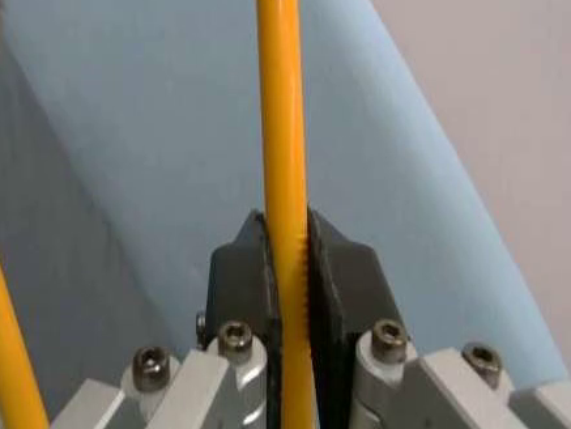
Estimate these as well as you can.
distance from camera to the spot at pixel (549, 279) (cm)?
Around 57.9 cm.
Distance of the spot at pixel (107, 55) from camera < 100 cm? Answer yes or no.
Yes
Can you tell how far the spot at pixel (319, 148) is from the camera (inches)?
It's roughly 19.0 in from the lens.
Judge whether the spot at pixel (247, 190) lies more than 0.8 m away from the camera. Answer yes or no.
No
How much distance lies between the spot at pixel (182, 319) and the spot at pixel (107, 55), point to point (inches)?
It comes to 10.6 in.
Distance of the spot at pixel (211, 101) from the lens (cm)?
50.3 cm, roughly.
